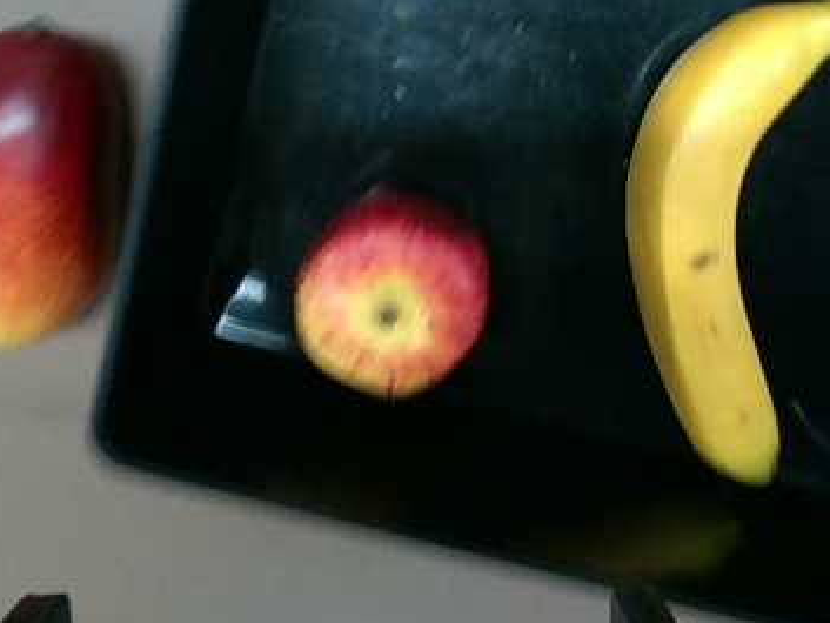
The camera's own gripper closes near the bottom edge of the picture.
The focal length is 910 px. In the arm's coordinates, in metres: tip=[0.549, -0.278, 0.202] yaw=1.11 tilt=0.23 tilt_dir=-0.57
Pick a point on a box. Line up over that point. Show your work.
Box: at (177, 280)
Spot straight below the gripper: (384, 316)
Gap right in the image ≈ -0.072 m
Gap up in the image ≈ 0.009 m
Image right, in the arm's axes = (cos(yaw), sin(yaw)) = (cos(1.11), sin(1.11)) = (0.445, 0.896)
Image up, in the arm's axes = (-sin(yaw), cos(yaw)) = (-0.896, 0.445)
Move = gap right · image right + gap up · image up = -0.072 · (0.445, 0.896) + 0.009 · (-0.896, 0.445) = (-0.040, -0.061) m
New position = tip + move = (0.549, -0.278) + (-0.040, -0.061) = (0.509, -0.339) m
Length of the move = √((-0.040)² + (-0.061)²) = 0.073 m
Lined up to begin with (within 0.02 m)? 0.073 ≥ 0.02, so no
